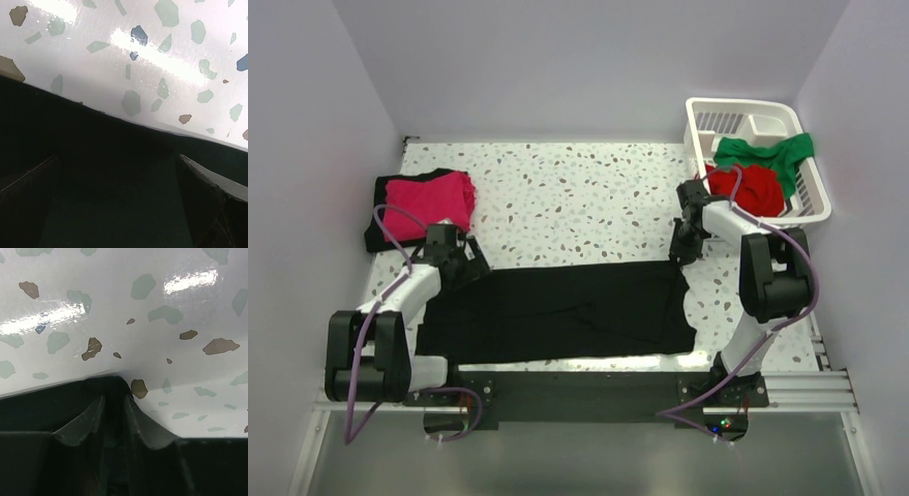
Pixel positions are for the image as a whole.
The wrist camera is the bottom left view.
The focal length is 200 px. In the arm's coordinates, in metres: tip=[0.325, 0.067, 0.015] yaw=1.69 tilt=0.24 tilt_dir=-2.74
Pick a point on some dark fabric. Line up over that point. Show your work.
Dark fabric: pixel (9, 418)
Where the gripper would land: (114, 395)
Error right in the image ≈ -0.095 m
Error up in the image ≈ -0.033 m
Image right, in the arm's axes = (cos(yaw), sin(yaw)) = (cos(1.69), sin(1.69)) = (-0.119, 0.993)
Image up, in the arm's axes = (-sin(yaw), cos(yaw)) = (-0.993, -0.119)
Move = error right · image right + error up · image up = -0.095 · (-0.119, 0.993) + (-0.033) · (-0.993, -0.119) = (0.044, -0.090) m
Target = tip + move = (0.325, 0.067) + (0.044, -0.090) = (0.369, -0.023) m
Length of the move = √(0.044² + (-0.090)²) = 0.100 m
Lined up before the move (within 0.02 m)? 0.100 ≥ 0.02, so no
